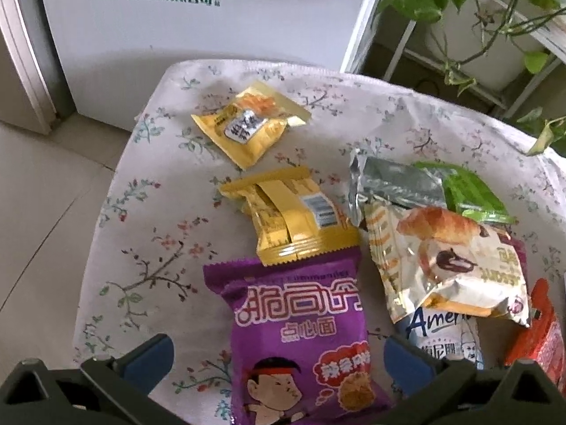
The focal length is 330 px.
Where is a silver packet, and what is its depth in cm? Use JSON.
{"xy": [406, 185], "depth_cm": 22.1}
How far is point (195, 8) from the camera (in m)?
0.295
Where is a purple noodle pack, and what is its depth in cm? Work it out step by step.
Location: (299, 333)
Opposite edges: (232, 355), (366, 329)
Size in the image = sqrt((366 - 232)^2 + (355 - 329)^2) = 136 px
Physical size ≈ 6.9 cm
Depth = focal length * physical size / size in the image = 330 * 6.9 / 136 = 16.7 cm
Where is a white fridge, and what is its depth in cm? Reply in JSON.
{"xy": [121, 19], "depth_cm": 32.9}
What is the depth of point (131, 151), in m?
0.237
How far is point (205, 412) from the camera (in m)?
0.166
